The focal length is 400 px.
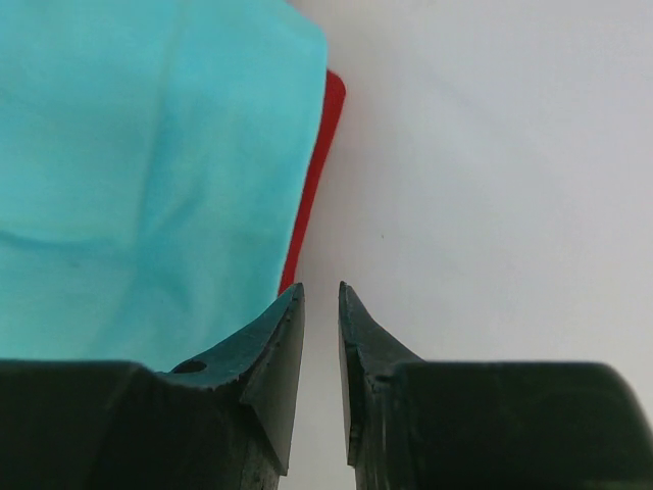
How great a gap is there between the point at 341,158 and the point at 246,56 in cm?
10.8

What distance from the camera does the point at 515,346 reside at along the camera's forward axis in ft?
0.75

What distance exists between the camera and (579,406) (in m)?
0.03

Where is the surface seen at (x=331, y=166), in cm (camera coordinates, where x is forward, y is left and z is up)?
(29.6, 0.3, 5.6)

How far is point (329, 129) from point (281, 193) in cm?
7.9

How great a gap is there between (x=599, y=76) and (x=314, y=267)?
0.687 feet

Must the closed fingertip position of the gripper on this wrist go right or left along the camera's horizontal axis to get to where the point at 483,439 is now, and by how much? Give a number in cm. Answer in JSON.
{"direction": "right", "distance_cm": 1.7}

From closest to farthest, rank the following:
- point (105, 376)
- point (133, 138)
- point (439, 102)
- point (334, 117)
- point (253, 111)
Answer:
point (105, 376), point (133, 138), point (253, 111), point (439, 102), point (334, 117)

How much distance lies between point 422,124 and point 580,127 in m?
0.09

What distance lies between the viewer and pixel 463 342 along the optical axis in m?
0.24

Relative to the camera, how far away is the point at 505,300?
231mm

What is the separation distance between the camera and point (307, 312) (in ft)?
1.00

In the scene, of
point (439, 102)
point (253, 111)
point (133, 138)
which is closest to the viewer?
point (133, 138)

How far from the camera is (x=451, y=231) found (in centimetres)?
24.8

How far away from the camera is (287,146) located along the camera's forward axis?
221 millimetres

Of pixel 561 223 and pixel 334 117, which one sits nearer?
pixel 561 223

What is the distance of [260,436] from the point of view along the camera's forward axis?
0.219 ft

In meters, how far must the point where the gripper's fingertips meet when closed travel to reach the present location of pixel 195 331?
0.09

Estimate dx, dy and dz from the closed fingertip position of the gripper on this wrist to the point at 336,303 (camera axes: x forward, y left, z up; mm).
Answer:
(143, -7, -26)

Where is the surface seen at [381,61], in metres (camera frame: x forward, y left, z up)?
(0.277, -0.032, 0.126)

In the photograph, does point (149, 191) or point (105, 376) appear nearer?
point (105, 376)

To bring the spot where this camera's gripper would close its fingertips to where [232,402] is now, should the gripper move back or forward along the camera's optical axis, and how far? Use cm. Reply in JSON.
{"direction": "back", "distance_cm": 10.2}

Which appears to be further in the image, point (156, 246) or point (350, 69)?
point (350, 69)

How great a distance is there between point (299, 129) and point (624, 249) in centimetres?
18.5

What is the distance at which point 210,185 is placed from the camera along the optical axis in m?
0.20

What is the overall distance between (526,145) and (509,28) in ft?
0.23

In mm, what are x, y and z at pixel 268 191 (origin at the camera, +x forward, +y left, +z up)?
(220, 36, 28)
